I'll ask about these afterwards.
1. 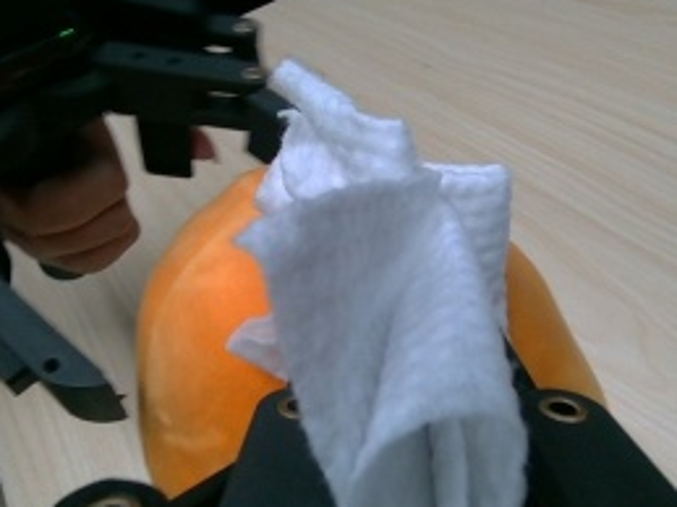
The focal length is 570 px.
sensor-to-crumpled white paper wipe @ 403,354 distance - 0.06 m
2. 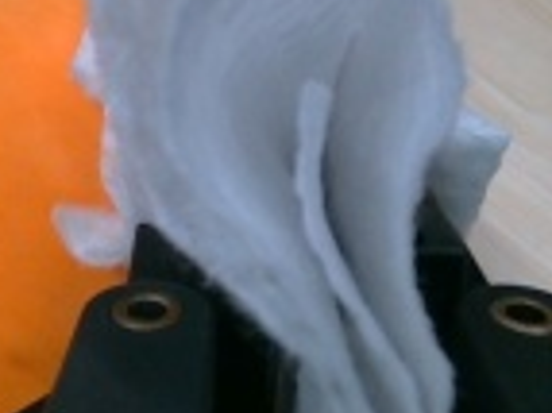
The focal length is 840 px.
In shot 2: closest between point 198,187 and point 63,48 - Point 198,187
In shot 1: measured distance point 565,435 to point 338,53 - 0.44 m
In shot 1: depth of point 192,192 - 0.36 m
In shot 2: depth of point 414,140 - 0.08 m
